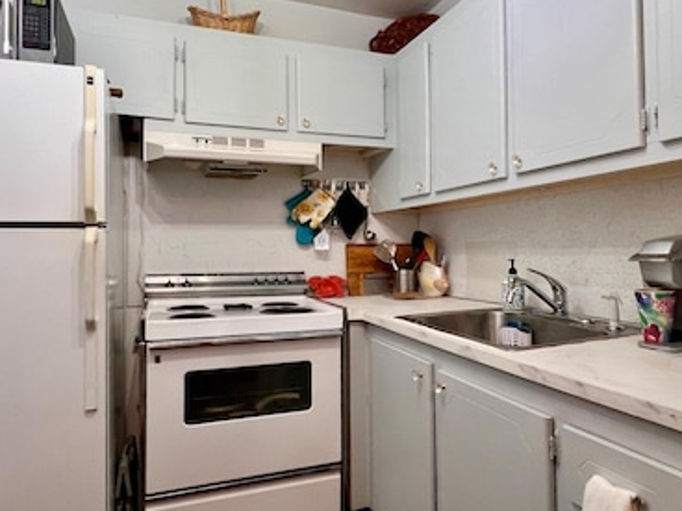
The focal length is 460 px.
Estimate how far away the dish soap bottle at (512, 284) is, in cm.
192.2
